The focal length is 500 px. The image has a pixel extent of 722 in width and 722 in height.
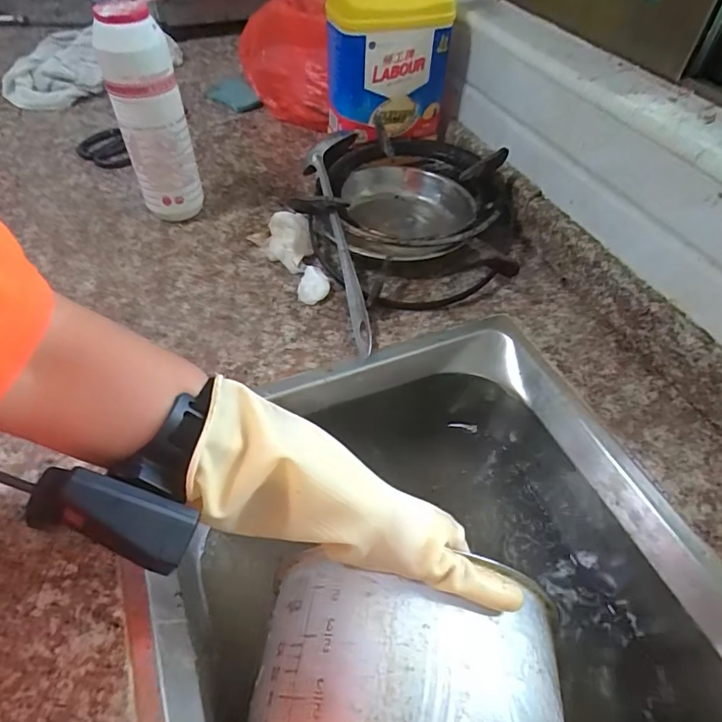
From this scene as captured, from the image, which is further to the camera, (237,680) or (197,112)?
(197,112)

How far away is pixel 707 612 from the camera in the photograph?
358 mm

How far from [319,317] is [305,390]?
8.9 cm

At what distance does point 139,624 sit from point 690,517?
0.409 metres

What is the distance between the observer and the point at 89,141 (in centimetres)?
74.7

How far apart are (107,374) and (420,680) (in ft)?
0.812

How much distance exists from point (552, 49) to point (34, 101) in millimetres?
817

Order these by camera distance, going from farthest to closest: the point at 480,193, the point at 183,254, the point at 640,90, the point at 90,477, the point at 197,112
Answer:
the point at 197,112
the point at 480,193
the point at 183,254
the point at 640,90
the point at 90,477

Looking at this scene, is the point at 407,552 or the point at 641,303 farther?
the point at 641,303

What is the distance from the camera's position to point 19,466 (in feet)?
1.303

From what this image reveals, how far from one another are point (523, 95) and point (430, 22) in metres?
0.144

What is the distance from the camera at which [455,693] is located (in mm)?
290

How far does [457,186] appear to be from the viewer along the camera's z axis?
61.7cm

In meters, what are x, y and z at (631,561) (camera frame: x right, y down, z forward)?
(0.240, 0.177, 0.445)

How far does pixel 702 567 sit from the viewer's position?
36.8 centimetres

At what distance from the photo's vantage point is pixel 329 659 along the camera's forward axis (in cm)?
31.2

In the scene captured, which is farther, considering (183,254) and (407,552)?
(183,254)

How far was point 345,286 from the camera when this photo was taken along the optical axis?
0.538 metres

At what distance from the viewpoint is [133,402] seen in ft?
0.870

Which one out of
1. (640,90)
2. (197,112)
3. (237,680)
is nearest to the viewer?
(237,680)

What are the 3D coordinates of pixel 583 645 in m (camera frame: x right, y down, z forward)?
(0.190, 0.242, 0.429)

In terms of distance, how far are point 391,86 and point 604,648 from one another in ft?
2.109

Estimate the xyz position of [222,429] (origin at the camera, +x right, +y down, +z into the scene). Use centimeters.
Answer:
(-7.8, 3.9, 27.9)
